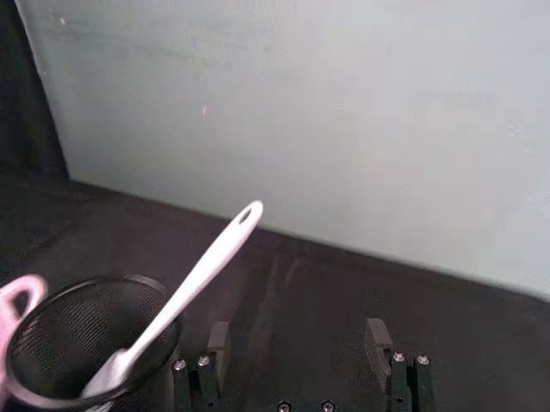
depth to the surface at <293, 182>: 75.8cm.
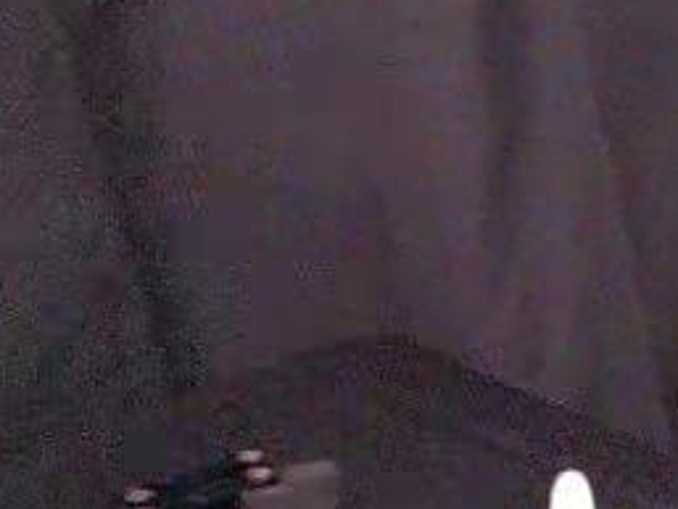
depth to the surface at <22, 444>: 79.2cm.
